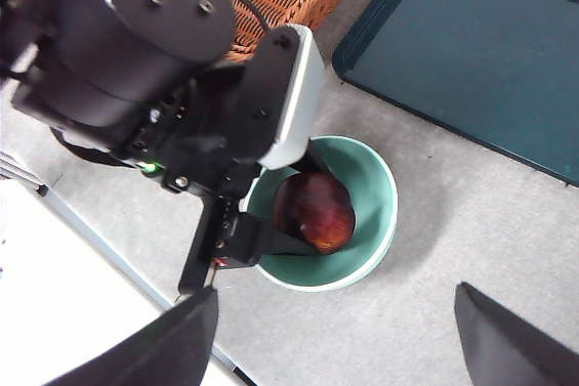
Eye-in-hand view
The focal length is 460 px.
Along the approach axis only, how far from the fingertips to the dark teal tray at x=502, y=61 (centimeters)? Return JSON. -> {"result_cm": 30.1}
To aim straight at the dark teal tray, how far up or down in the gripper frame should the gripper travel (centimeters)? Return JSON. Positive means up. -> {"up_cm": 3.0}
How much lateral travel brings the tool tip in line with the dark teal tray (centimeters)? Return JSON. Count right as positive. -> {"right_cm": 14.1}
